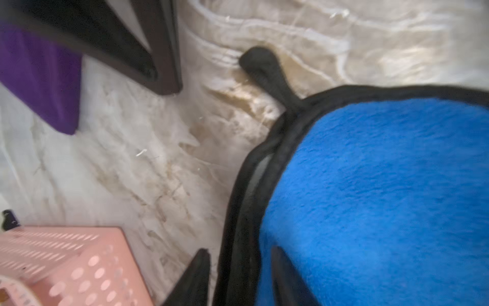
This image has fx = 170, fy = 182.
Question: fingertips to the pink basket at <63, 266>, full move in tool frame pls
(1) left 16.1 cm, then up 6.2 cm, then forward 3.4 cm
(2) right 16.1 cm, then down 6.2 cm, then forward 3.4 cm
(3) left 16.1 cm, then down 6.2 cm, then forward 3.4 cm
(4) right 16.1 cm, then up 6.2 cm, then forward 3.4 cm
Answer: 3

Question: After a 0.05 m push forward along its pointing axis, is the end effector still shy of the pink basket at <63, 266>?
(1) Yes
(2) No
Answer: 2

